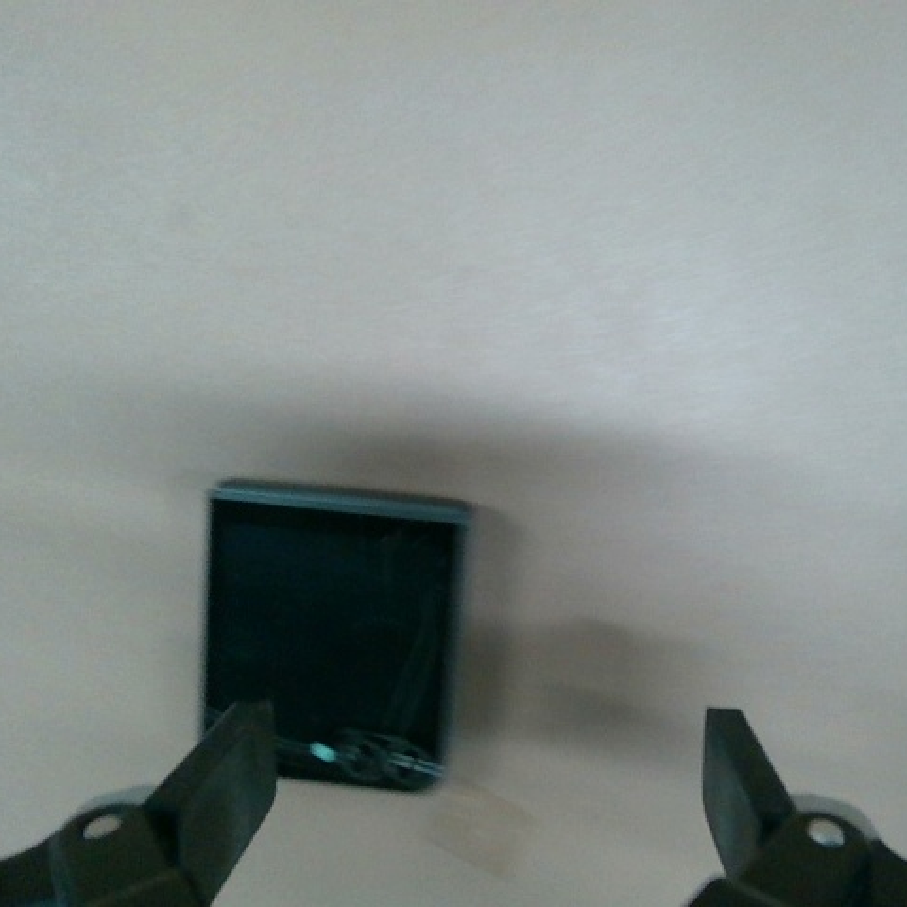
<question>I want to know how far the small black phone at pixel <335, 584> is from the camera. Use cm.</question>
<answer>approx. 19.9 centimeters</answer>
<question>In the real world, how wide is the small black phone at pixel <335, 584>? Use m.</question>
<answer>approx. 0.069 meters</answer>
